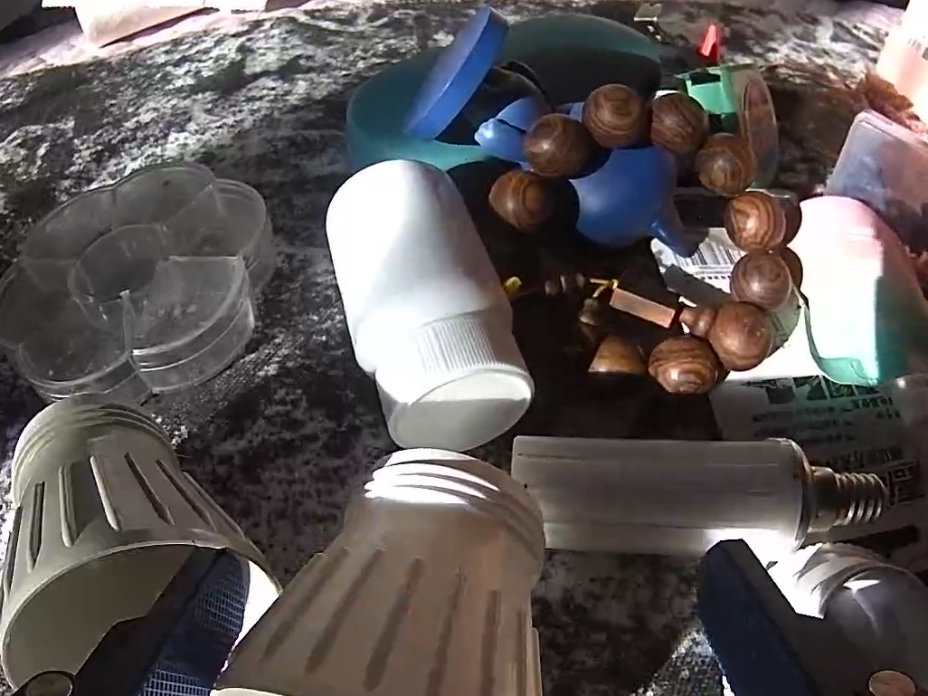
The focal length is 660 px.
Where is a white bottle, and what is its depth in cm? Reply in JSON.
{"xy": [426, 308], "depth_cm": 15.8}
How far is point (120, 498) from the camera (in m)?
0.104
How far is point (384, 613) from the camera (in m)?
0.094
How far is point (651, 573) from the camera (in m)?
0.153
